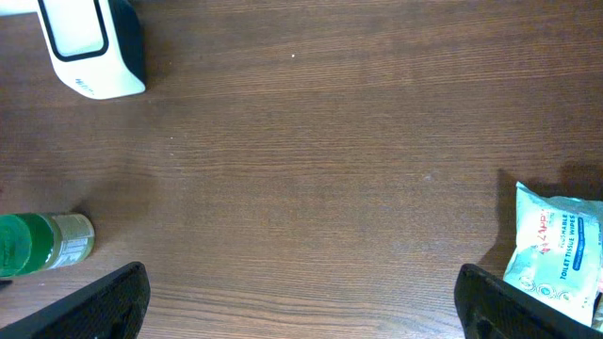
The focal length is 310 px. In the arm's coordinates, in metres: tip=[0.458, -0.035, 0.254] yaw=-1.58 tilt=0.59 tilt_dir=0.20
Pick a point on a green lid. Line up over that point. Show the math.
Green lid: at (15, 235)
Where the gripper would land: (331, 233)
Gap right in the picture ≈ -0.324 m
Gap up in the picture ≈ -0.003 m
Picture right, in the arm's axes = (cos(yaw), sin(yaw)) = (cos(-1.58), sin(-1.58)) = (-0.009, -1.000)
Picture up, in the arm's axes = (-sin(yaw), cos(yaw)) = (1.000, -0.009)
Move = gap right × picture right + gap up × picture up = -0.324 × (-0.009, -1.000) + (-0.003) × (1.000, -0.009) = (0.000, 0.324) m
Target = tip + move = (0.458, -0.035) + (0.000, 0.324) = (0.458, 0.289) m
Distance to move = √(0.000² + 0.324²) = 0.324 m
Lined up already (within 0.02 m)? 0.324 ≥ 0.02, so no
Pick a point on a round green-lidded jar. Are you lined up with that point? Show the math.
Round green-lidded jar: at (47, 239)
Where the gripper would land: (331, 233)
Gap right in the picture ≈ -0.305 m
Gap up in the picture ≈ -0.008 m
Picture right, in the arm's axes = (cos(yaw), sin(yaw)) = (cos(-1.58), sin(-1.58)) = (-0.009, -1.000)
Picture up, in the arm's axes = (-sin(yaw), cos(yaw)) = (1.000, -0.009)
Move = gap right × picture right + gap up × picture up = -0.305 × (-0.009, -1.000) + (-0.008) × (1.000, -0.009) = (-0.005, 0.305) m
Target = tip + move = (0.458, -0.035) + (-0.005, 0.305) = (0.453, 0.270) m
Distance to move = √((-0.005)² + 0.305²) = 0.305 m
Lined up (within 0.02 m)? 0.305 ≥ 0.02, so no
